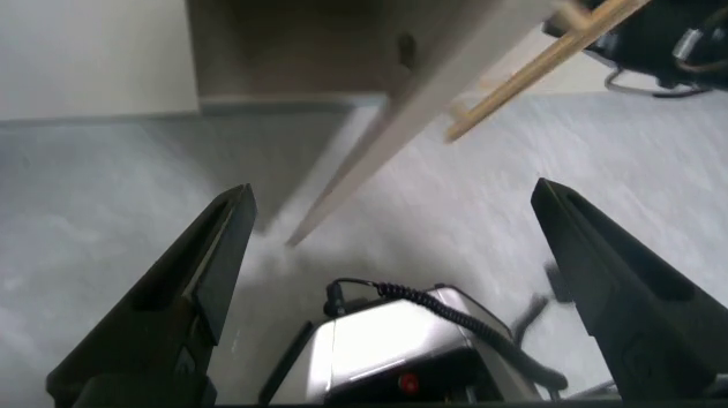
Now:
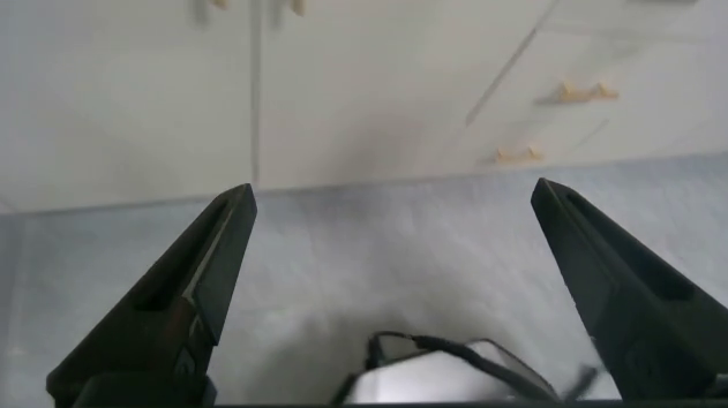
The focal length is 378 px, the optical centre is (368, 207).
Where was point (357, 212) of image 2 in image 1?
[318, 138]
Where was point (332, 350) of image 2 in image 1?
[291, 285]
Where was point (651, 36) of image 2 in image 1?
out of view
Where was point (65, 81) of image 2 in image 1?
out of view
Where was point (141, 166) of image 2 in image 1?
[40, 79]
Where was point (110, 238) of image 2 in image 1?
[23, 163]
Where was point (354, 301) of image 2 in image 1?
[315, 235]
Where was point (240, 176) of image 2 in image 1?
[177, 95]
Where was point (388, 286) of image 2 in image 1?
[351, 219]
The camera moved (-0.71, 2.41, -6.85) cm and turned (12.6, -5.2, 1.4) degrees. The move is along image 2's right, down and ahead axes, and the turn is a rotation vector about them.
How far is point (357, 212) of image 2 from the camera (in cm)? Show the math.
Match in image 1: (318, 138)
Lens distortion: small
Without the rotation = (318, 138) rotated by (-12.6, 5.2, -1.4) degrees = (353, 223)
Shift in y = 223 - 212 = 11 px
Pixels from centre = 223 - 207 = 16 px
Depth = (focal length · move down - pixels from centre · move ahead) / shift = (378 · 2.41 - 16 · (-6.85)) / 11 = (910.98 - (-109.6)) / 11 = 1020.58 / 11 = 92.8 cm
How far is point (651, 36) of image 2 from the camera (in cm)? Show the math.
Match in image 1: out of view, so can't triangulate
Estimated depth ≈ 58.9 cm
